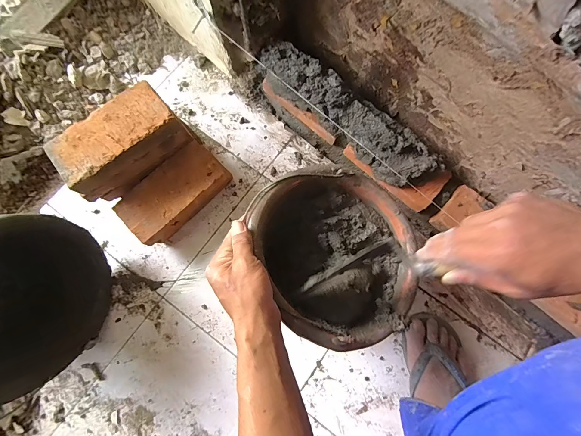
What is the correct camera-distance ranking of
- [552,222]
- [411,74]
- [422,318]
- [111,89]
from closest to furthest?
[552,222] < [411,74] < [422,318] < [111,89]

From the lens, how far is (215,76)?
66.1cm

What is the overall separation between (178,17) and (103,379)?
2.274 ft

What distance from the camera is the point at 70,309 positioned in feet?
1.603

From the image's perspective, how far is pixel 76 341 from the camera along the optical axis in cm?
49.1

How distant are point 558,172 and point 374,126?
0.901ft

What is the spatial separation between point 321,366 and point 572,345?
0.403 m

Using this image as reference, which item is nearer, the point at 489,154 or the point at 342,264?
the point at 342,264

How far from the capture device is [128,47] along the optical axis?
660 millimetres

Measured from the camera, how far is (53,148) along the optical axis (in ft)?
1.518

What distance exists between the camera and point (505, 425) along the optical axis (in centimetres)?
22.5

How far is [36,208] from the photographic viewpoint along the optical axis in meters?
0.601

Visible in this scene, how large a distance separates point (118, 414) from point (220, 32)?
0.686 metres

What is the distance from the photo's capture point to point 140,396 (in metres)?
0.528

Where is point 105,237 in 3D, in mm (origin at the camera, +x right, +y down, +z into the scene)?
(-357, 38, 586)

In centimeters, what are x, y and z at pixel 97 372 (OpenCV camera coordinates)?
(-33.9, 27.0, 53.3)

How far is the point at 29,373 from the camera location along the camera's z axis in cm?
42.6

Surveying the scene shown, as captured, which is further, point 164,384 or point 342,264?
point 164,384

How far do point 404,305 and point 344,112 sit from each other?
34.2 centimetres

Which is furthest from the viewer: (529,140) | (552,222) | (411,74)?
(411,74)

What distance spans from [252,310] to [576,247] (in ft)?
0.962

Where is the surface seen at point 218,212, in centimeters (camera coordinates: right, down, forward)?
(-14.3, -1.1, 60.0)
